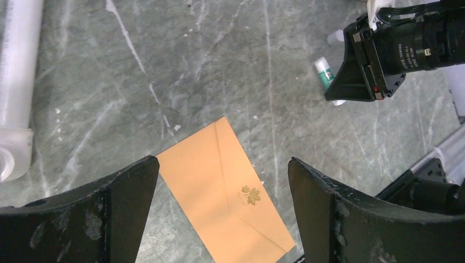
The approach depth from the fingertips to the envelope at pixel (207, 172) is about 3 inches.
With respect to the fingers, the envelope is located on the left.
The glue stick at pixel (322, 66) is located 12 inches from the end effector's fingertips.
